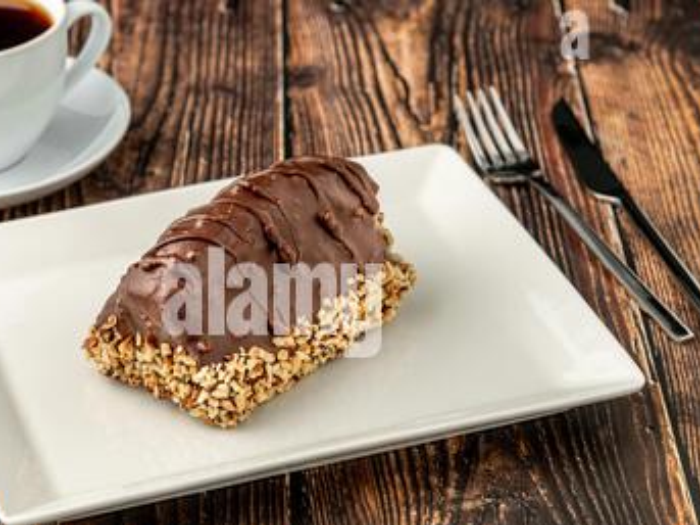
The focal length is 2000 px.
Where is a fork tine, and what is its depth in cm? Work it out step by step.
Position in the image: (470, 133)
Edges: (454, 94), (484, 168)
Size in the image = √((484 − 454)² + (168 − 94)²) = 80 px
Actual size ≈ 3.7 cm
Depth = focal length × actual size / size in the image = 2000 × 3.7 / 80 = 92.5 cm
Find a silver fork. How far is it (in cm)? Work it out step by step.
Position in the image: (527, 170)
Edges: (456, 97), (686, 340)
Size in the image = √((686 − 456)² + (340 − 97)²) = 335 px
Actual size ≈ 15.6 cm
Depth = focal length × actual size / size in the image = 2000 × 15.6 / 335 = 93.1 cm
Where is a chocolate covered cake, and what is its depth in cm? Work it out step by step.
Position in the image: (256, 289)
Edges: (109, 374), (378, 211)
Size in the image = √((378 − 109)² + (374 − 211)²) = 315 px
Actual size ≈ 11.8 cm
Depth = focal length × actual size / size in the image = 2000 × 11.8 / 315 = 74.9 cm
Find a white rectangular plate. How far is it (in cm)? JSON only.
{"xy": [333, 415], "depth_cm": 74.0}
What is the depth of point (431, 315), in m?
0.791
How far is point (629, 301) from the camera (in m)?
0.829
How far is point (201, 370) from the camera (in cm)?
72.8
